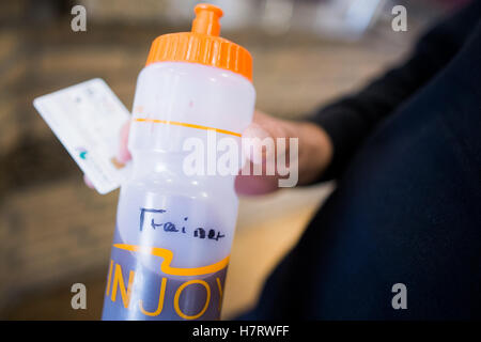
Do you know how wide the translucent plastic bottle body is? (in cm)
About 7.4 centimeters.
What's the end-to-end length of the white card? (in cm)
About 8.2 centimeters.
Measured side to side, is the white card larger than 10 centimeters?
No.
At what distance from the camera does the white card appear? (in cm)
About 30.9 centimeters.
How far does the camera sit from the orange bottle cap? (in cm)
About 26.2 centimeters.
Give me the longest visible dimension of the orange bottle cap. (in cm)
About 6.1 centimeters.
